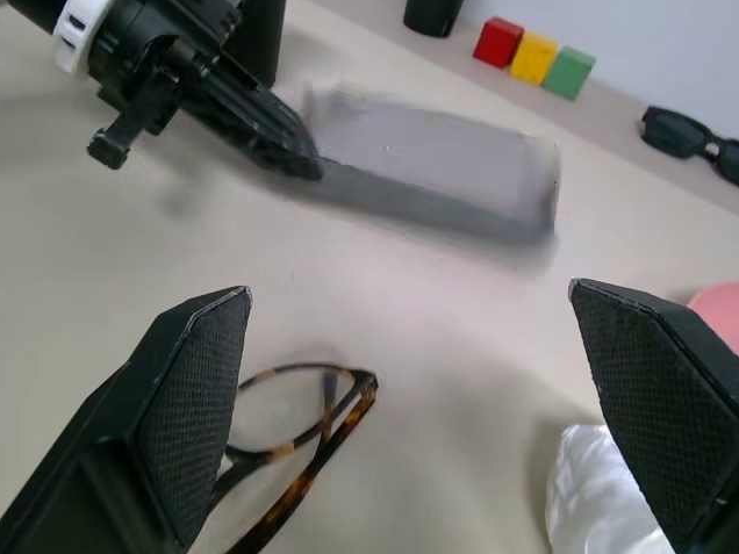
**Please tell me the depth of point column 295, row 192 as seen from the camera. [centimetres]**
26.2 centimeters

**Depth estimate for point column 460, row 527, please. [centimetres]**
16.0 centimeters

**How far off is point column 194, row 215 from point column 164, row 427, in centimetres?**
18.9 centimeters

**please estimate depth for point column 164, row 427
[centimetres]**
6.1 centimeters

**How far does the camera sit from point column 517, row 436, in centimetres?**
19.0 centimeters

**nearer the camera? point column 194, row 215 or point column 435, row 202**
point column 194, row 215

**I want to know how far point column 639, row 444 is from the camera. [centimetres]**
7.7 centimeters

